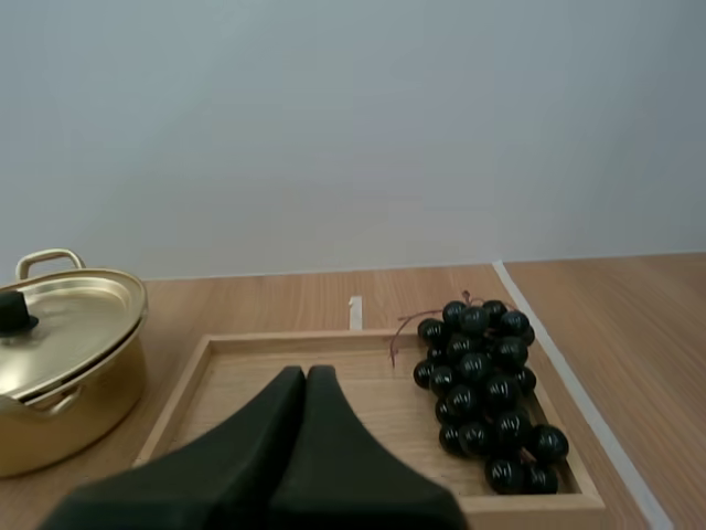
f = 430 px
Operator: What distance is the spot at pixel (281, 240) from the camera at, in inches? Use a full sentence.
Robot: Measured from the camera, the spot at pixel (281, 240) is 19.1 in away.
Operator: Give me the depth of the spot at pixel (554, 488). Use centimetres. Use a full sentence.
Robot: Along the camera's viewing axis, the spot at pixel (554, 488) is 22.8 cm out.
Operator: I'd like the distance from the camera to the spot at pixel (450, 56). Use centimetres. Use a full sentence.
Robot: In camera coordinates, the spot at pixel (450, 56) has a depth of 39.4 cm.
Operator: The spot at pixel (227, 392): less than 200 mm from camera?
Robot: nope
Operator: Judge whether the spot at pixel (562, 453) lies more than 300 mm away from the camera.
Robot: nope
